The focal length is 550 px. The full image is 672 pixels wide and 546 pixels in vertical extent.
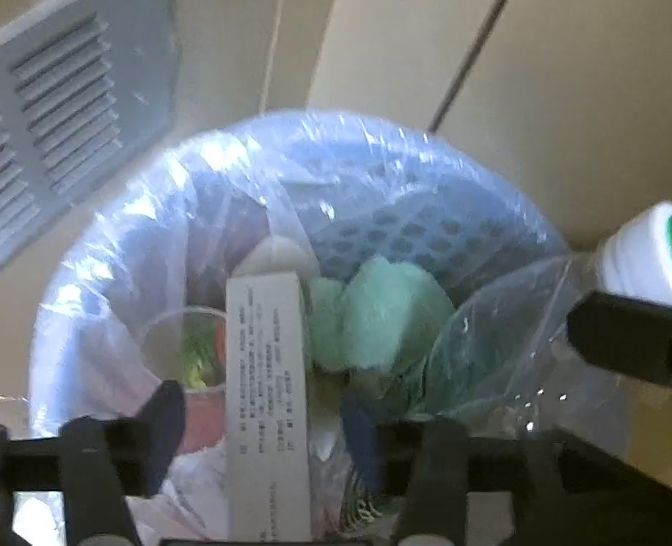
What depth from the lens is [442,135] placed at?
0.810 ft

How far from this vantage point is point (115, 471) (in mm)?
76

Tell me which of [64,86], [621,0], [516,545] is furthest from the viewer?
[621,0]

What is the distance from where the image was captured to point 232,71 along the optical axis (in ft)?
0.646

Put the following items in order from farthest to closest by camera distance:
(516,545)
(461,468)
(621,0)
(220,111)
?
(220,111) > (621,0) > (461,468) > (516,545)

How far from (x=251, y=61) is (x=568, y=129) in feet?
0.421

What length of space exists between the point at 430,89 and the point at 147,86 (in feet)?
0.413

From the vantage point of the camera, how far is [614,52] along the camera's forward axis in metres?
0.165

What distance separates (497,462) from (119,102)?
14.1 centimetres

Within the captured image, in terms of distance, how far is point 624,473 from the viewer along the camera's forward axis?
0.253 ft

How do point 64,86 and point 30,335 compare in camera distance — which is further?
point 30,335

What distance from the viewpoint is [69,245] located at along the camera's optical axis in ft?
0.596

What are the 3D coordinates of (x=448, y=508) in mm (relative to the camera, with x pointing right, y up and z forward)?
(16, -33, 71)

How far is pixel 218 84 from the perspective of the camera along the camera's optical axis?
194mm

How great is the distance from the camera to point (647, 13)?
5.76 inches

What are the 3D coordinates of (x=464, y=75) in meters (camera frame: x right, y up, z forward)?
(0.055, 0.081, 0.216)

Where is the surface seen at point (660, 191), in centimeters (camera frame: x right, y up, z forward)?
(13.0, 3.1, 19.0)

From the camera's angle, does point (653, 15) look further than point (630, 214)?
No

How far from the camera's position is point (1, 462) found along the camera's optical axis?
72 millimetres

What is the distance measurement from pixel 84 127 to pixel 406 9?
0.449 feet

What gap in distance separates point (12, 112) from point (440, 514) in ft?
0.420

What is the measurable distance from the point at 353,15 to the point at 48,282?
17.0 cm

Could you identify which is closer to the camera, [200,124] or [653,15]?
[653,15]
